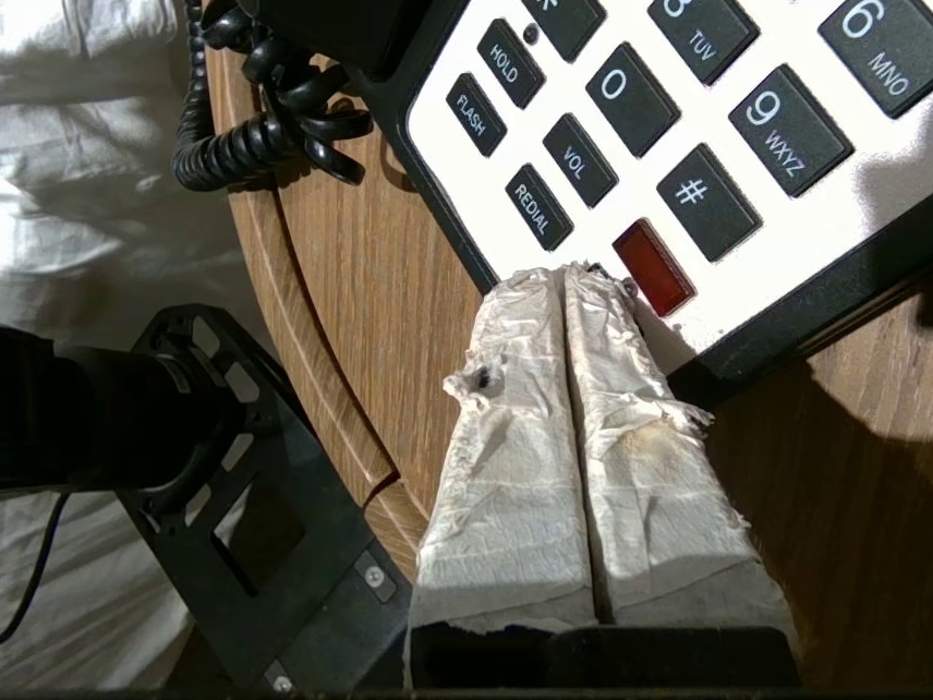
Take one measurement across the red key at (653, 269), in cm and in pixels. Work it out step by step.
Actual span: about 1.6 cm
Edge pixels: (627, 229), (679, 307)
Span in pixels = sqrt((679 - 627)^2 + (307 - 229)^2) = 94 px
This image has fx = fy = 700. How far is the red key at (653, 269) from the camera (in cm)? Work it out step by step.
Distance from the camera = focal length * actual span / span in pixels = 700 * 1.6 / 94 = 11.9 cm
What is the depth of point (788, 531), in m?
0.148
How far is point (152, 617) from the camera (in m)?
0.847
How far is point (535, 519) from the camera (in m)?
0.075
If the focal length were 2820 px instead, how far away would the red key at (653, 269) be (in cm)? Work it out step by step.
Distance from the camera = focal length * actual span / span in pixels = 2820 * 1.6 / 94 = 48.0 cm
